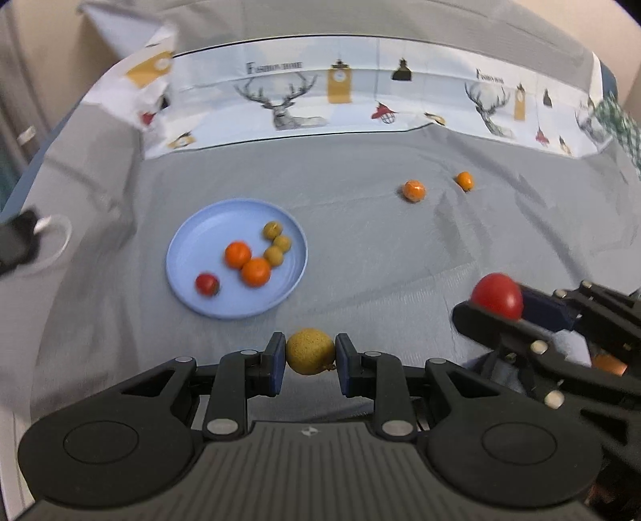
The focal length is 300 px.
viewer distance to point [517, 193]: 52.5 centimetres
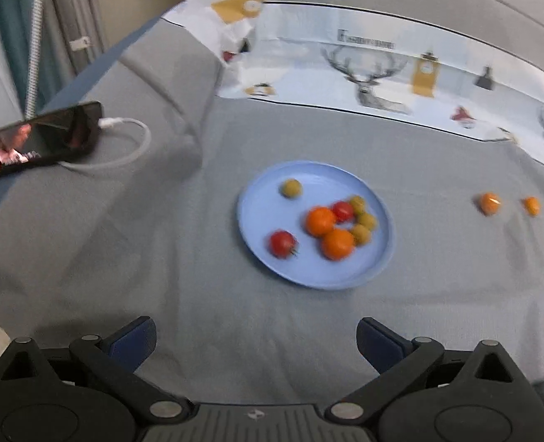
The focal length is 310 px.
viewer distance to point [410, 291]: 34.2 centimetres
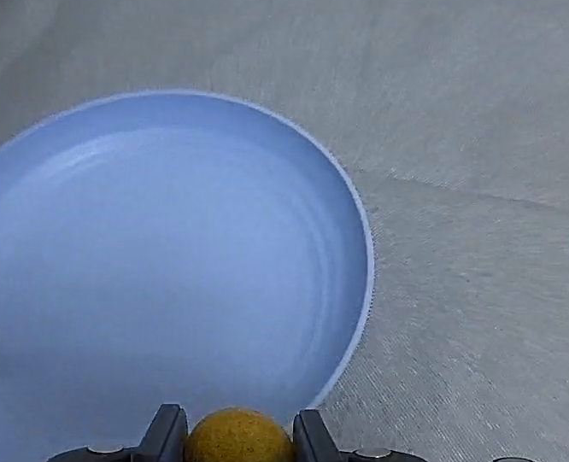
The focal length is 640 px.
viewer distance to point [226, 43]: 36.1 centimetres
